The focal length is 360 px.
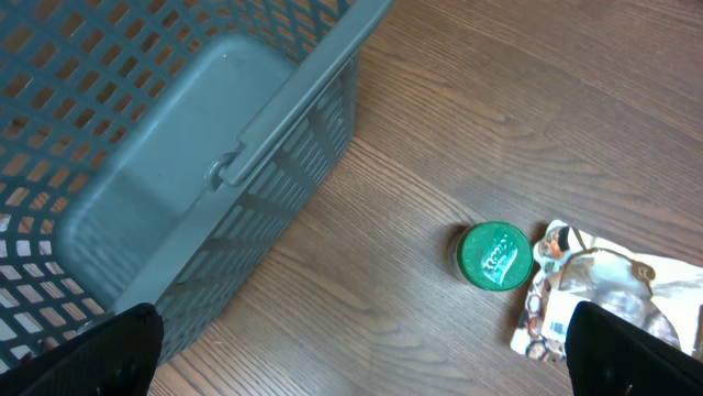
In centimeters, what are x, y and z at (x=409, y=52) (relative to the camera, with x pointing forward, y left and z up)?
(46.8, -7.3, 19.3)

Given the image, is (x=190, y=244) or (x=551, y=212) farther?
(x=551, y=212)

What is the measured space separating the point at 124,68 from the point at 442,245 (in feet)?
1.34

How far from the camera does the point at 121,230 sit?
0.42 metres

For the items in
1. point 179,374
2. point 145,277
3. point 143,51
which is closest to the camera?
point 145,277

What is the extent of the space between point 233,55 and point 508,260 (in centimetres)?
40.0

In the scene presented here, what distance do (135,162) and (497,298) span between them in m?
0.46

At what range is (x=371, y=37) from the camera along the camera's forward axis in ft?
1.56

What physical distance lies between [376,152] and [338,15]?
0.21 metres

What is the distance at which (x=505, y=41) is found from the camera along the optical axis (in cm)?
45.8

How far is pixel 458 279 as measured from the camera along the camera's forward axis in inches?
16.28

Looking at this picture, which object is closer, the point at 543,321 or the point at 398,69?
the point at 543,321

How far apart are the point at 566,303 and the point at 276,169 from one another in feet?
1.16

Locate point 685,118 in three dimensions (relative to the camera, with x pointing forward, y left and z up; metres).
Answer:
(0.421, -0.396, 0.096)

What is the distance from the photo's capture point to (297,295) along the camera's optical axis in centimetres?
42.8

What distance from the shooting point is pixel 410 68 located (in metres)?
0.46

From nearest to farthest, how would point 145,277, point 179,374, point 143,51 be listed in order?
point 145,277 → point 143,51 → point 179,374

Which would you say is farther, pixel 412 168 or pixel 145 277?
pixel 412 168

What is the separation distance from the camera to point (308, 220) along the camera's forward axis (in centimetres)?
44.2

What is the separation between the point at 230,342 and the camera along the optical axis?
426 mm

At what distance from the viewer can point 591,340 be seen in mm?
84

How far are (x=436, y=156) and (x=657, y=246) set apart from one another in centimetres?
26.7

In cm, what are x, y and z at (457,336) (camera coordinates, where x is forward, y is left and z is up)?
(40.3, -11.8, -15.5)
